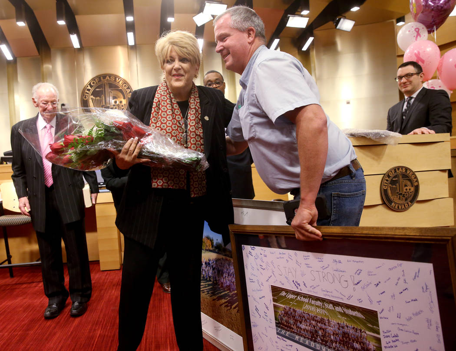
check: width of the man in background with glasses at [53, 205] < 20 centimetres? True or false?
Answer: False.
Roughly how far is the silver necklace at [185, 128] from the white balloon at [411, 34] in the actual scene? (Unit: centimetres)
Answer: 332
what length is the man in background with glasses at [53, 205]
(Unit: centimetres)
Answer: 145
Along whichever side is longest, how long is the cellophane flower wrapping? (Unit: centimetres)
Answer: 72
